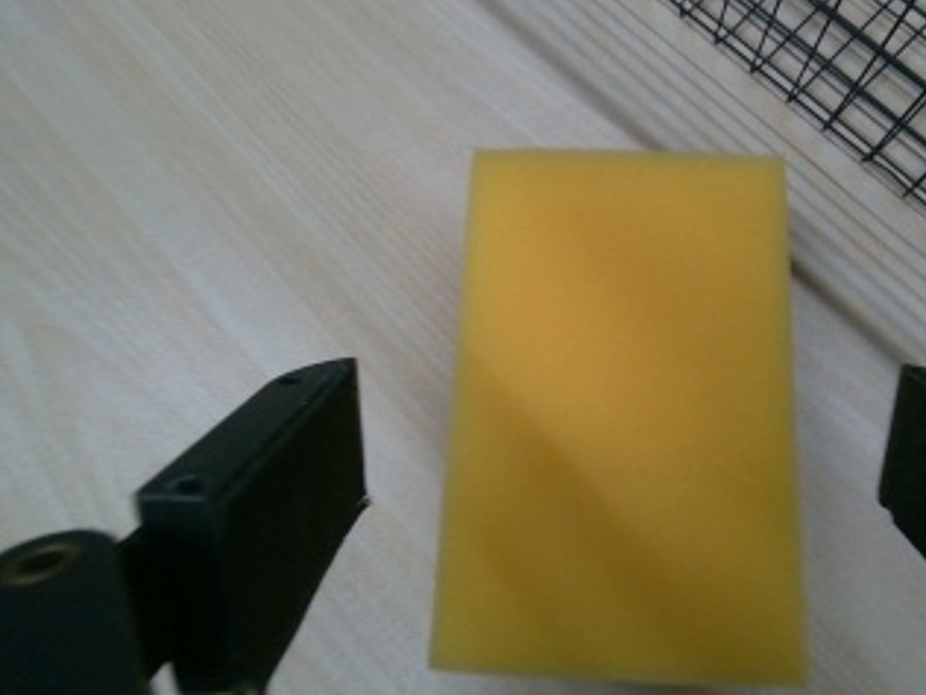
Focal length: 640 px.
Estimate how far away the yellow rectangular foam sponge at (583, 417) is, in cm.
12.6
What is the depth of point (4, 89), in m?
0.187
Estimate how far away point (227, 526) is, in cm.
6.1
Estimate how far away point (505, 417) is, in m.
0.127
